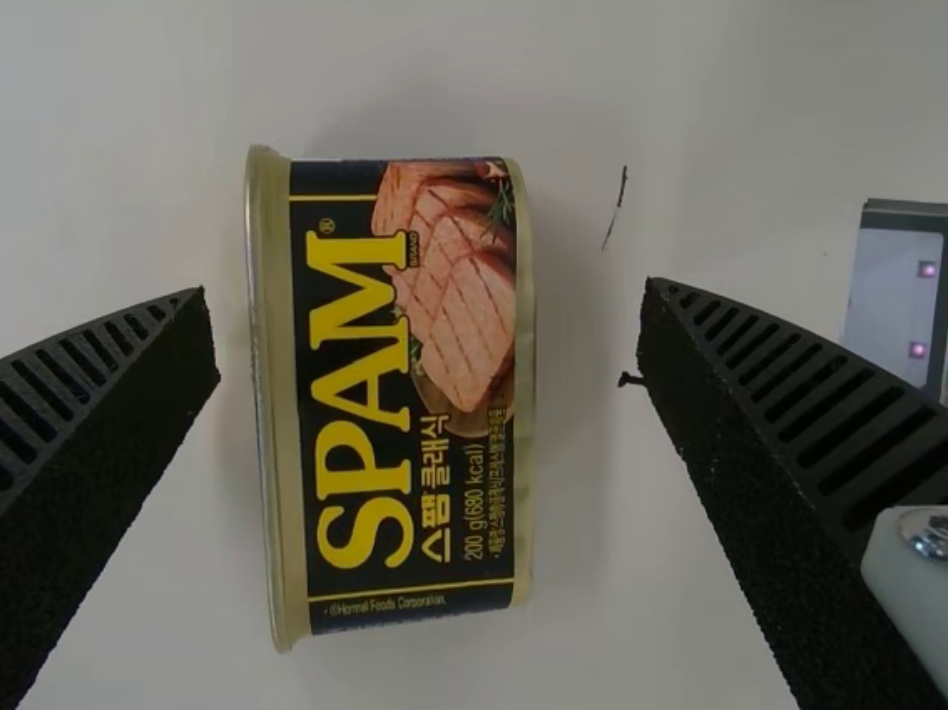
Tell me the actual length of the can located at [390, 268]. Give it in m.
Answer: Approx. 0.089 meters
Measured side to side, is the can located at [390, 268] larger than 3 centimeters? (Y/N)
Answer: Y
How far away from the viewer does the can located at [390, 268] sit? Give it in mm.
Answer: Approx. 117 millimeters
